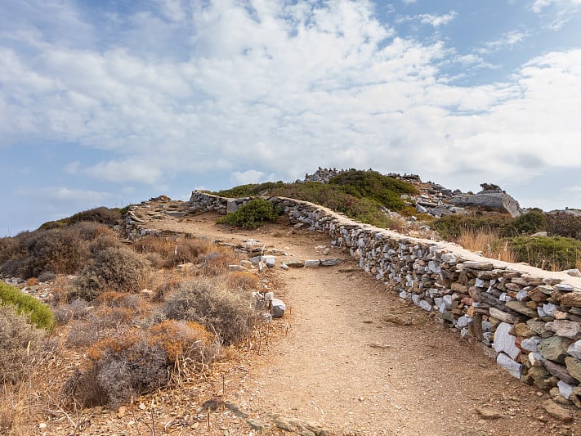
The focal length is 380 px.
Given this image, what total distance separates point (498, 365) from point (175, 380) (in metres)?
4.19

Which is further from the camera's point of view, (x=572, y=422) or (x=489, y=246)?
(x=489, y=246)

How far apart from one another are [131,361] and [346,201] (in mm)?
13009

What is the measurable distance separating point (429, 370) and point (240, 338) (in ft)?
9.16

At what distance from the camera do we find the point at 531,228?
46.3 feet

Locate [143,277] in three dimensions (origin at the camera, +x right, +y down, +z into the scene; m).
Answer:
(-3.83, 1.56, 9.86)

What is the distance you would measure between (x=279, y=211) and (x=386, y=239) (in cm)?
817

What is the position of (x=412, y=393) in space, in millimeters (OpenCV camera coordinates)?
(1492, 2150, 4763)

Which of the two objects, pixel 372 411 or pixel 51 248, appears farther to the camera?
pixel 51 248

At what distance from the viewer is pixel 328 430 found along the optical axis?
3.90 m

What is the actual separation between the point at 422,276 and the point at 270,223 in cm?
967

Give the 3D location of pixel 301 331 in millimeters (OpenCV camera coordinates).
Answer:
(178, 1950, 6587)

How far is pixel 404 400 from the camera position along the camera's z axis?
4598mm

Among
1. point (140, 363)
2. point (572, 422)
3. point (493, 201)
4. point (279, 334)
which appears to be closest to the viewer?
point (572, 422)

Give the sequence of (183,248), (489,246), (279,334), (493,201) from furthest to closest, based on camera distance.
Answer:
(493,201)
(183,248)
(489,246)
(279,334)

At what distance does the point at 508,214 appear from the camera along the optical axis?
21.1 m

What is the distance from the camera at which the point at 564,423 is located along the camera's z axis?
394 cm

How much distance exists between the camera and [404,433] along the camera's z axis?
4.00 metres

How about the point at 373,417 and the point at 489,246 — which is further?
the point at 489,246

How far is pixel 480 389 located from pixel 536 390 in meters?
0.57

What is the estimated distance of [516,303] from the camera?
16.2 feet

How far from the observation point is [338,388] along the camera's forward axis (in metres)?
4.76

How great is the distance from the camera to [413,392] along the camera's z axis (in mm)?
4783
